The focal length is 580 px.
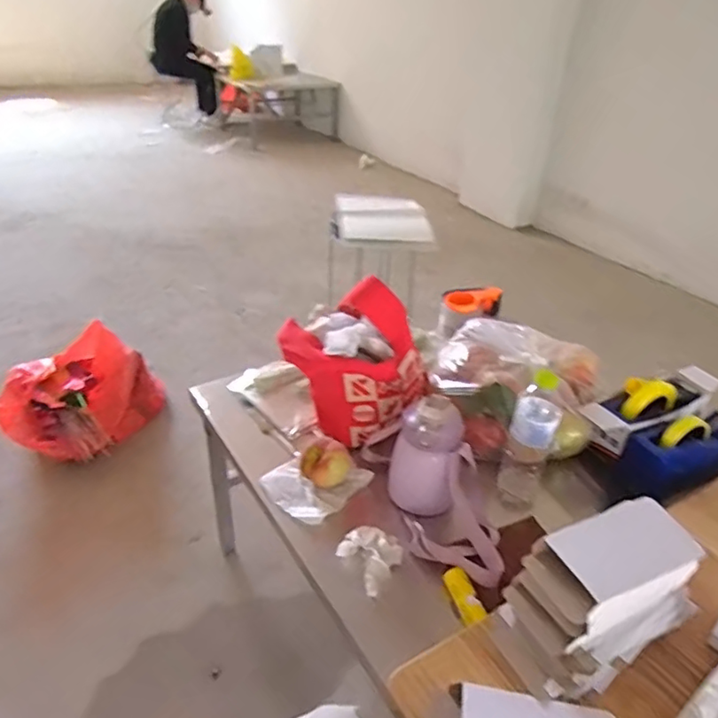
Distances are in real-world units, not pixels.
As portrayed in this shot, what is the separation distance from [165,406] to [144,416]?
0.217 ft

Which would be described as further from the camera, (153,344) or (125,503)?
(153,344)

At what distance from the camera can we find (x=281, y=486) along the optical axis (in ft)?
3.039

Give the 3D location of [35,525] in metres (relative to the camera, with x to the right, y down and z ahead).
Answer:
(-0.772, 0.397, 1.390)

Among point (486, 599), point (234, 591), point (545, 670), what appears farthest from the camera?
point (234, 591)

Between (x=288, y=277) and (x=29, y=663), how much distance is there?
171.3 cm

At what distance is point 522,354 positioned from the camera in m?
1.024

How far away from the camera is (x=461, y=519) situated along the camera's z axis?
0.872 m

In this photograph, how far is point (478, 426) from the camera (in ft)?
3.252

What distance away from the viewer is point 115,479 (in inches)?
60.00

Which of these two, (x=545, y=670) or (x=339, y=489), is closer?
(x=545, y=670)

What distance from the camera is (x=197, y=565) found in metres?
1.329

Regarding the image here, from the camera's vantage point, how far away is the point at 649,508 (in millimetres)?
655

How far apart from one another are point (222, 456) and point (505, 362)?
2.116 feet

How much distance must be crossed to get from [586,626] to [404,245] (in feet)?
4.762

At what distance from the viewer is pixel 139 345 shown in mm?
2091

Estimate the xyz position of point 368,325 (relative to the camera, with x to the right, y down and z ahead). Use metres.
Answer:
(0.016, -0.056, 0.974)

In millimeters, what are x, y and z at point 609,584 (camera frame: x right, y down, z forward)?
(247, 222, 574)

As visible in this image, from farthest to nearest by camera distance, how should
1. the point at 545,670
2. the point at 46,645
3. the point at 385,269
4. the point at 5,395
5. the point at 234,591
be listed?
the point at 385,269, the point at 5,395, the point at 234,591, the point at 46,645, the point at 545,670

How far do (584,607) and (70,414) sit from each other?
1630mm

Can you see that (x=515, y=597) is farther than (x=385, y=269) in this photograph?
No

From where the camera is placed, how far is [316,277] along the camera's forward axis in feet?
8.196

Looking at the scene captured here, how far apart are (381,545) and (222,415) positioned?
1.566 feet
